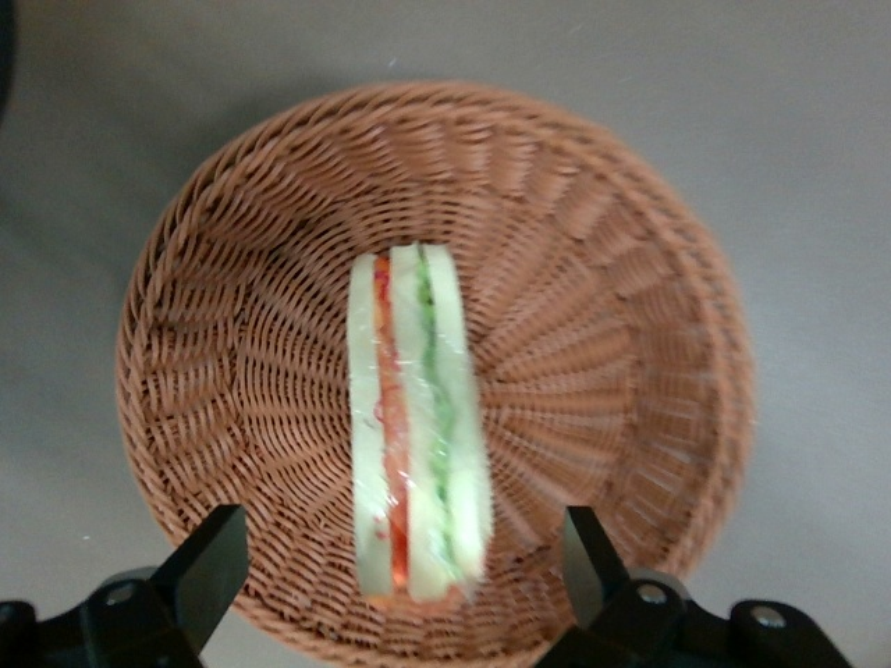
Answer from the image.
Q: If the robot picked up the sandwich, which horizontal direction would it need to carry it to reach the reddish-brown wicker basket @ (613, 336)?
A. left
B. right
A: B
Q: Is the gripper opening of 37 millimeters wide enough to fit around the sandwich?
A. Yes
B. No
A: B
